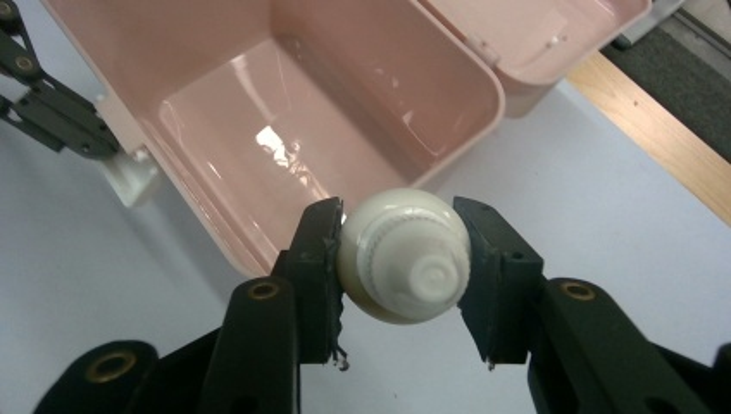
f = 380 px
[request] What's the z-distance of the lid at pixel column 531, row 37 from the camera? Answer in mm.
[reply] 250 millimeters
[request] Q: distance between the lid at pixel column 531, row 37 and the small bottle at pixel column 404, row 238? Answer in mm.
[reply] 236 millimeters
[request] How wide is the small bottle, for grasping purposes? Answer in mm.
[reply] 28 millimeters
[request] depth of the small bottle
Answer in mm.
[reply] 77 millimeters
